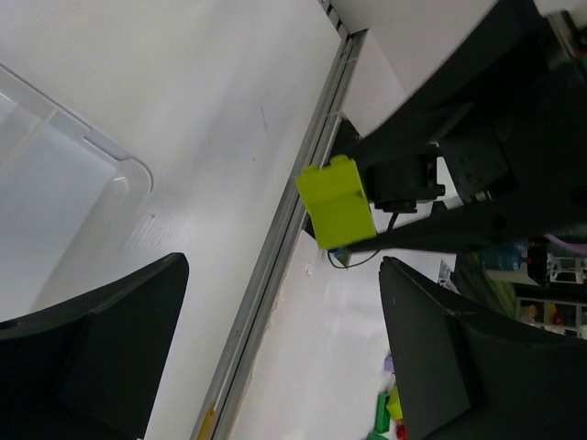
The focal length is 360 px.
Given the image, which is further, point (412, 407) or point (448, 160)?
point (448, 160)

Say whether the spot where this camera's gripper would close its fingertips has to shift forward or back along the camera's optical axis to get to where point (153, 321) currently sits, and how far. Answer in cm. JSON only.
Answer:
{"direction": "back", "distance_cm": 3.3}

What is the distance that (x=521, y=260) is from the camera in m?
3.868

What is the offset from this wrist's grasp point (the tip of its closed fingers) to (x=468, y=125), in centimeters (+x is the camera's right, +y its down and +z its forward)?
(10.0, -7.0, 4.4)

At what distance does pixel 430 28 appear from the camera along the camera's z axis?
0.576 meters

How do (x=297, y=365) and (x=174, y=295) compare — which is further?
(x=297, y=365)

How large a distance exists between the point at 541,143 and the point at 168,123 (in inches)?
11.68

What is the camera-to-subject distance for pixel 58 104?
235 millimetres

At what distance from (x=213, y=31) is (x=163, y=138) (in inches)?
5.39

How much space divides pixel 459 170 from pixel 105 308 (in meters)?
0.197

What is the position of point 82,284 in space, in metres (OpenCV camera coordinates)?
(-0.164, 0.047, 0.276)

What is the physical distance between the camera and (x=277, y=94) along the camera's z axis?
45.1 cm

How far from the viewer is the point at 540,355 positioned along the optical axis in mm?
51

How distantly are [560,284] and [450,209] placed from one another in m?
5.013

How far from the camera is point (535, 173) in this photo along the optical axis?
0.160 metres

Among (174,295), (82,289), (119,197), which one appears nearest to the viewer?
(174,295)

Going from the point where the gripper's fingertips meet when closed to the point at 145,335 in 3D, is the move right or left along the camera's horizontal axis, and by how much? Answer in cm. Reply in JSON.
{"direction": "left", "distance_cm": 4.0}

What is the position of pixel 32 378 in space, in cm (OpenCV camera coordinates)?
(-4.7, 2.8, 6.4)

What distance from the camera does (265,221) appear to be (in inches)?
17.03

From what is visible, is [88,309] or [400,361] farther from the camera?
[400,361]

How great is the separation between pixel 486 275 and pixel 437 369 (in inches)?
179.45

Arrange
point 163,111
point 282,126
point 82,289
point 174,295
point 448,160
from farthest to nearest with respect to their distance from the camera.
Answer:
1. point 282,126
2. point 163,111
3. point 82,289
4. point 448,160
5. point 174,295

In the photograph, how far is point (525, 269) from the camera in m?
3.895

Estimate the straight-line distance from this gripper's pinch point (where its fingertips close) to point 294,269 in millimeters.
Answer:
314

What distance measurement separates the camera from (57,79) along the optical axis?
0.268 m

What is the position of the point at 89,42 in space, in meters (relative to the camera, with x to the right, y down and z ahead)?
(-0.164, -0.145, 0.285)

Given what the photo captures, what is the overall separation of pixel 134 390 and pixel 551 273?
16.594ft
